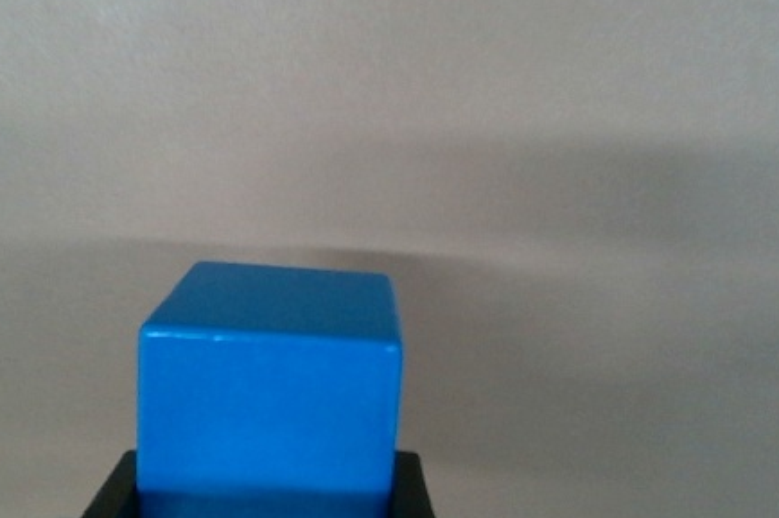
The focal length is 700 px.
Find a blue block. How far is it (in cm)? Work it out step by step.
Position in the image: (270, 364)
Edge pixels: (139, 407), (397, 425)
Size in the image = √((397 - 139)² + (425 - 407)²) = 259 px
Physical size ≈ 5.0 cm
Distance from the camera = focal length × physical size / size in the image = 700 × 5.0 / 259 = 13.5 cm
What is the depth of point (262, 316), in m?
0.143
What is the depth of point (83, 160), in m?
0.227
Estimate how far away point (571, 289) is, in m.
0.225
